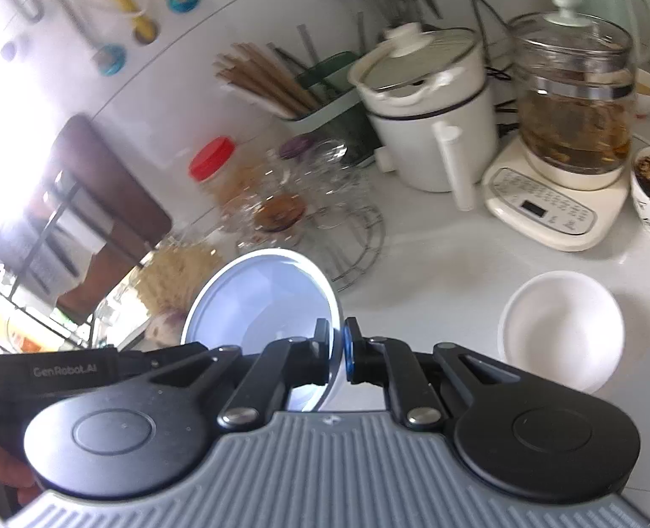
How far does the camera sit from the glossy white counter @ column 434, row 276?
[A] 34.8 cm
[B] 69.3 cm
[A] 34.8 cm
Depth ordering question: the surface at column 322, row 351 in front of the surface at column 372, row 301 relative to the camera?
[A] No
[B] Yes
[B] Yes
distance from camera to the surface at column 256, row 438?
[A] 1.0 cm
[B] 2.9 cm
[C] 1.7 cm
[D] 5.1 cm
[D] 5.1 cm
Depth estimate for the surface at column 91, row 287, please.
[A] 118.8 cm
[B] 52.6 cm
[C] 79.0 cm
[B] 52.6 cm
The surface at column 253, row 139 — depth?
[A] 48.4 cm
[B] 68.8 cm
[A] 48.4 cm
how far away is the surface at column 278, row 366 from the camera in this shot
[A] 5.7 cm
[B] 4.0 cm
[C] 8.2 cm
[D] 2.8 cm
[C] 8.2 cm
